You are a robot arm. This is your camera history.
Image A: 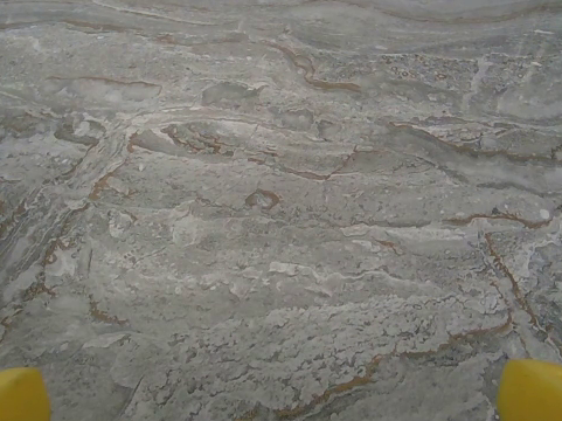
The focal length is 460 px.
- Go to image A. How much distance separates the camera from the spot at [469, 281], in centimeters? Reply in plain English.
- 18.1 centimeters or so.
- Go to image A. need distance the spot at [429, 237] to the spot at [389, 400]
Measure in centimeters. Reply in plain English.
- Estimated: 7.1 centimeters.
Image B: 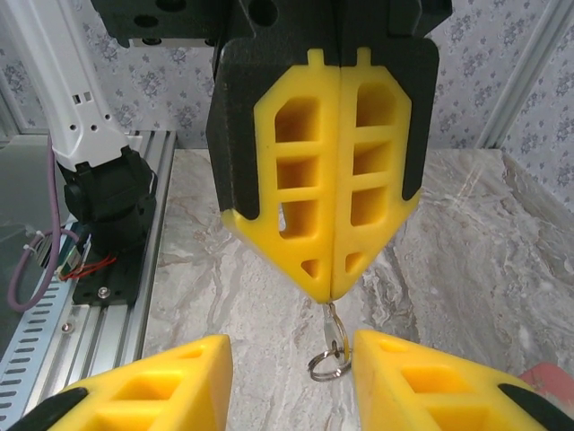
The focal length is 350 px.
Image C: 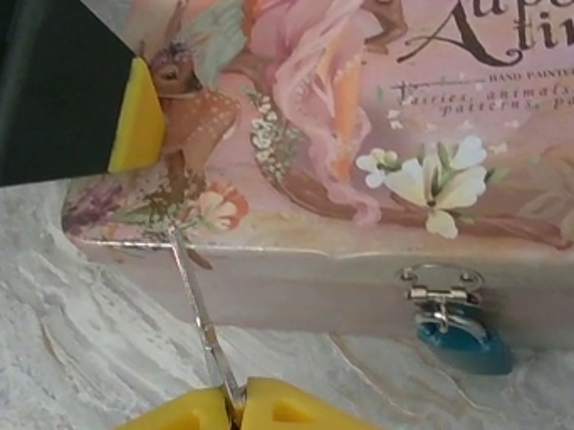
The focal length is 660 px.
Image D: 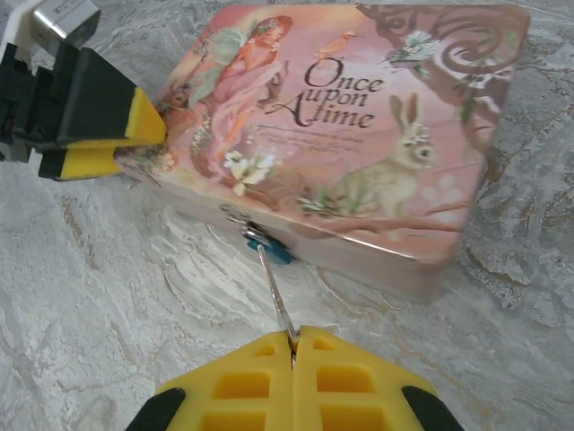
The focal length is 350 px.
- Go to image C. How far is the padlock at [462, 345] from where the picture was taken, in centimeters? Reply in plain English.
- It's 20.5 centimeters away.
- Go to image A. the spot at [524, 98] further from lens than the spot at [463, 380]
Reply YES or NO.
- YES
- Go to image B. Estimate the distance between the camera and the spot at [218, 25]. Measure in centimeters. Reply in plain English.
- About 9.3 centimeters.
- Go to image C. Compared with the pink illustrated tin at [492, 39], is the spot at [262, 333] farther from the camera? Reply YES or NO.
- YES
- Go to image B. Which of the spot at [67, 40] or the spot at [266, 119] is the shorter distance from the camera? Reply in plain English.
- The spot at [266, 119] is closer.
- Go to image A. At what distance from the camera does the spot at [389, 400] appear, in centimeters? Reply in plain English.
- It's about 15.2 centimeters away.
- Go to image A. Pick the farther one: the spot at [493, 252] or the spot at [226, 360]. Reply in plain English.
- Looks like the spot at [493, 252].
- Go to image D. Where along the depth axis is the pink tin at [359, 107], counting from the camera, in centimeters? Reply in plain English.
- Estimated at 21.0 centimeters.
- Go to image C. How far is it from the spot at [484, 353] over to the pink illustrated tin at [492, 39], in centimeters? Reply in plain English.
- ~9.7 centimeters
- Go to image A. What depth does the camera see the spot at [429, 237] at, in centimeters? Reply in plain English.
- Around 19.3 centimeters.
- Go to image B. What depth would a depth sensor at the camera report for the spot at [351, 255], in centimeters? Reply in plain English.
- The spot at [351, 255] sits about 9.8 centimeters away.
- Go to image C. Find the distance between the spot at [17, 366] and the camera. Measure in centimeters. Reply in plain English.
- The depth is 29.4 centimeters.
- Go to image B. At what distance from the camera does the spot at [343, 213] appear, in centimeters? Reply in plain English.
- Maybe 8.9 centimeters.
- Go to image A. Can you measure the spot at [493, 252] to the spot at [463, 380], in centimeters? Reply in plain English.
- Somewhere around 5.9 centimeters.
